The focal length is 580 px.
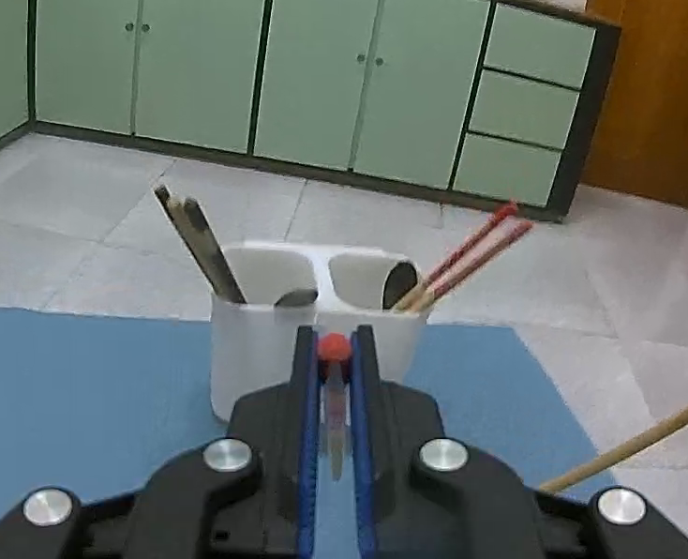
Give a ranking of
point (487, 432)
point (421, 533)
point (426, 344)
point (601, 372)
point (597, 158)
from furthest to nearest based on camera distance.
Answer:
point (597, 158)
point (601, 372)
point (426, 344)
point (487, 432)
point (421, 533)

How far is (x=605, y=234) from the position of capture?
2.145 m

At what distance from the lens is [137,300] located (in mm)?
1344

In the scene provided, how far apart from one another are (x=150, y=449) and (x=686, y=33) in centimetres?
276.4

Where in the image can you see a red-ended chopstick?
(332, 344)

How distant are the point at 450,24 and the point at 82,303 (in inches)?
55.52

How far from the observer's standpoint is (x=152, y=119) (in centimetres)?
202.2

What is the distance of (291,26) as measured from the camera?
1.797 metres

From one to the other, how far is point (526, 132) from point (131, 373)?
179.1cm

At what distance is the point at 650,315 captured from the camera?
166.7 centimetres

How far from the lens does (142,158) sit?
201.9 centimetres

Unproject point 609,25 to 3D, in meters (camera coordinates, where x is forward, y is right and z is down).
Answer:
(1.684, 0.920, -0.840)

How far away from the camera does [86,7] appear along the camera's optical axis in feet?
5.876

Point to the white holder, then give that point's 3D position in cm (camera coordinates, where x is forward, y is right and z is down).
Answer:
(255, 341), at (37.7, -5.8, 4.2)

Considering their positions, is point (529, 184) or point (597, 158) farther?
point (597, 158)

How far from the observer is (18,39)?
1783mm

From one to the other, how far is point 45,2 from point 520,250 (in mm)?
1969

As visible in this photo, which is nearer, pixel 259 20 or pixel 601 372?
pixel 601 372

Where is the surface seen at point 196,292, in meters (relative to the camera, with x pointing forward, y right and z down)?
(1.414, -0.368, 0.036)
